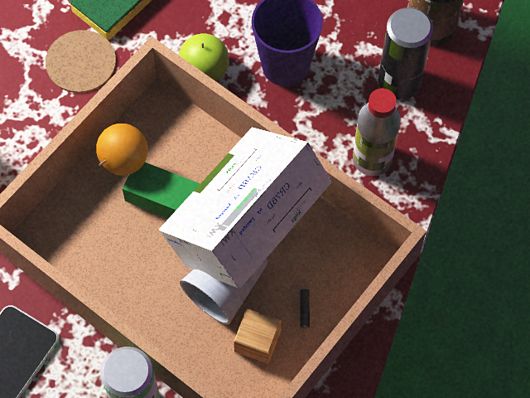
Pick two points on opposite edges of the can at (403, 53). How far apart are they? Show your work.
Actual span ≈ 5.2 cm
Edges: (382, 50), (426, 57)
Span in the image = √((426 - 382)² + (57 - 50)²) = 45 px
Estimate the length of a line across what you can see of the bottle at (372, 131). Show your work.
Actual span ≈ 4.7 cm
Edges: (356, 128), (397, 136)
Span in the image = √((397 - 356)² + (136 - 128)²) = 42 px
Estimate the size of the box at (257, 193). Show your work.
Actual span ≈ 18.9 cm
Edges: (190, 268), (305, 142)
Span in the image = √((305 - 190)² + (268 - 142)²) = 171 px
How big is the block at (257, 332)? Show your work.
Actual span ≈ 5.2 cm
Edges: (249, 357), (264, 315)
Span in the image = √((264 - 249)² + (357 - 315)²) = 45 px
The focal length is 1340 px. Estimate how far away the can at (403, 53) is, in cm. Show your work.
Distance from the camera = focal length × actual span / span in the image = 1340 × 5.2 / 45 = 154.8 cm
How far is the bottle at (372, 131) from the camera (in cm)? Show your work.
Distance from the camera = focal length × actual span / span in the image = 1340 × 4.7 / 42 = 150.0 cm
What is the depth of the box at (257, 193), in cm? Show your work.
Distance from the camera = focal length × actual span / span in the image = 1340 × 18.9 / 171 = 148.1 cm
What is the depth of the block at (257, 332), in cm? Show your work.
Distance from the camera = focal length × actual span / span in the image = 1340 × 5.2 / 45 = 154.8 cm
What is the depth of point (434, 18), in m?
1.605
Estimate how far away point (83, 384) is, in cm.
148.9
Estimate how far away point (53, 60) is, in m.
1.650
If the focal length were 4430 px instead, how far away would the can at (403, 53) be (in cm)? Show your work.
Distance from the camera = focal length × actual span / span in the image = 4430 × 5.2 / 45 = 511.9 cm
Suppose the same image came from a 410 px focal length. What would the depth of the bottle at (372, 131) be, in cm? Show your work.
Distance from the camera = focal length × actual span / span in the image = 410 × 4.7 / 42 = 45.9 cm
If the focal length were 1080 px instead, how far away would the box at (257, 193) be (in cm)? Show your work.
Distance from the camera = focal length × actual span / span in the image = 1080 × 18.9 / 171 = 119.4 cm
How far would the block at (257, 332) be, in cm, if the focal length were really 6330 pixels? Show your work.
Distance from the camera = focal length × actual span / span in the image = 6330 × 5.2 / 45 = 731.5 cm
